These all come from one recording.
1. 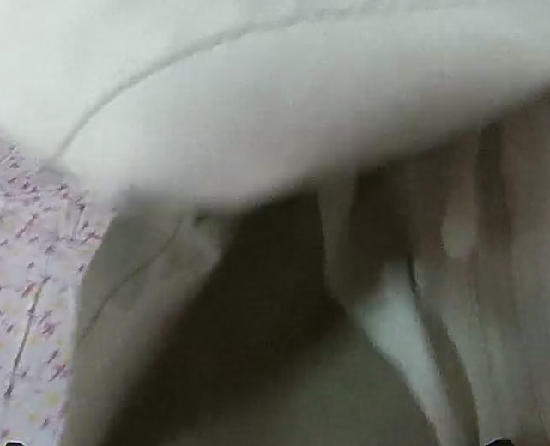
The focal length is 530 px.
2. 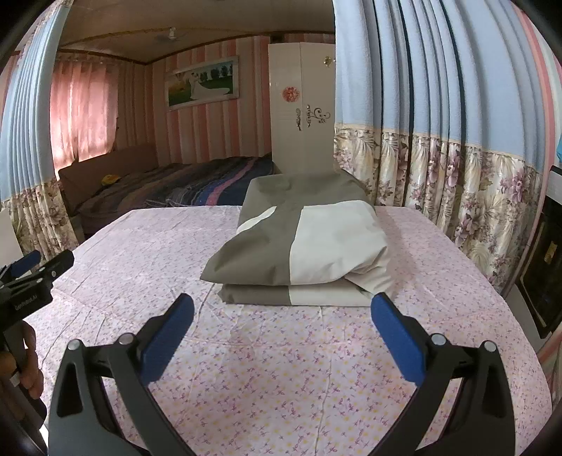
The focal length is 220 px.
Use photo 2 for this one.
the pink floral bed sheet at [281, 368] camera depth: 19.4 cm
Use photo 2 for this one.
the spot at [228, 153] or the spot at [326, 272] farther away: the spot at [228, 153]
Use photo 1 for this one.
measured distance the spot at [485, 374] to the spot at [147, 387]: 9.4 cm
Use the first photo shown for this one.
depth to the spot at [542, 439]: 12.5 cm
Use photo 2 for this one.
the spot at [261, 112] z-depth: 288.5 cm
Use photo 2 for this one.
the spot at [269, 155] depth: 315.9 cm
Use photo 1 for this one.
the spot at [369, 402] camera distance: 13.7 cm
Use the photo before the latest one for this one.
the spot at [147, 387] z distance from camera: 13.4 cm
